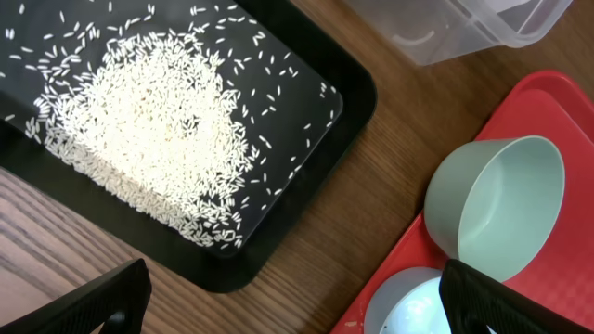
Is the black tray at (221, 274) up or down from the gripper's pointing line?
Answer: down
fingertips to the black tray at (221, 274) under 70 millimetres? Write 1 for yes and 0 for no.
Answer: 0
